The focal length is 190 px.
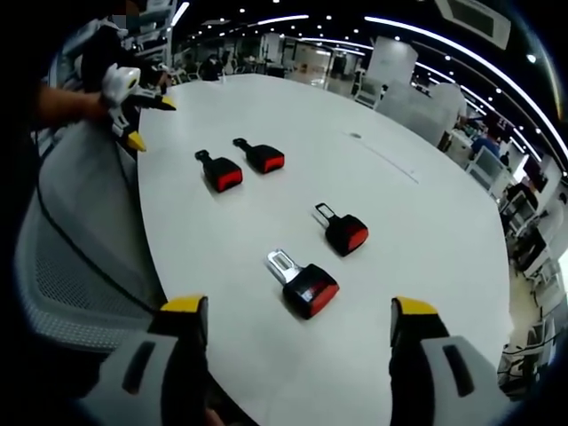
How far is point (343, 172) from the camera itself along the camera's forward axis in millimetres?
377

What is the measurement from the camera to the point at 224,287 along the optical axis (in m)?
0.19

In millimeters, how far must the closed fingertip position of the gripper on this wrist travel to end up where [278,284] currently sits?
84

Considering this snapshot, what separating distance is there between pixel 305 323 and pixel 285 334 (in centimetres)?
2.5

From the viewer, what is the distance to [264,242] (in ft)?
0.79

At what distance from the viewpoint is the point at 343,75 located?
12.920 ft

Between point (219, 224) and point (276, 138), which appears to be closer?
point (219, 224)

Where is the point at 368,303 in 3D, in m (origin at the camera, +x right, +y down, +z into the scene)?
(0.097, 0.107, 0.200)

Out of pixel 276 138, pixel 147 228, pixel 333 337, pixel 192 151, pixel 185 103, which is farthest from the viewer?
pixel 185 103

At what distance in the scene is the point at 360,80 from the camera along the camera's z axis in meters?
2.54

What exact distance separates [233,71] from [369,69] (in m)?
3.58

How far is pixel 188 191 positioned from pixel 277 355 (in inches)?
10.87

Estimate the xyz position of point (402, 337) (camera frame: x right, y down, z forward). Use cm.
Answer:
(5.6, 6.0, 6.7)

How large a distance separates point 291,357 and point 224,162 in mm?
299

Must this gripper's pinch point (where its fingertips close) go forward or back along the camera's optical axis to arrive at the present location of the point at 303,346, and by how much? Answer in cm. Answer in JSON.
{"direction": "forward", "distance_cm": 3.6}

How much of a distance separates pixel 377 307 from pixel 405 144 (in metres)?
0.69

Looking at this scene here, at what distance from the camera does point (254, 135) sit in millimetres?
442

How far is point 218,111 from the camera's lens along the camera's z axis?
0.56 meters

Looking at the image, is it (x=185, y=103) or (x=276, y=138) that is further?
(x=185, y=103)

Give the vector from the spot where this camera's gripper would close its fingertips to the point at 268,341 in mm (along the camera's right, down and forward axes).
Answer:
(-26, 65, 36)

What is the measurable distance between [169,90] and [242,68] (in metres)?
4.10

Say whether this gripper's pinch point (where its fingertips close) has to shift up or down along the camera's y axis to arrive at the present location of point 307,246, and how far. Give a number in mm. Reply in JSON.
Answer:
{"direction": "up", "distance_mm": 23}

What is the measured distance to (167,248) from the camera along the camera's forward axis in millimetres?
210

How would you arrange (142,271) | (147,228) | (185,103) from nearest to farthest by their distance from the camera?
(142,271), (147,228), (185,103)

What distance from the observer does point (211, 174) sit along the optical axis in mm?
276

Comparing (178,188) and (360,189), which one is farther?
(360,189)

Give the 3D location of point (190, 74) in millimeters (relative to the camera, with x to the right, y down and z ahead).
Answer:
(-2066, -2940, 2619)
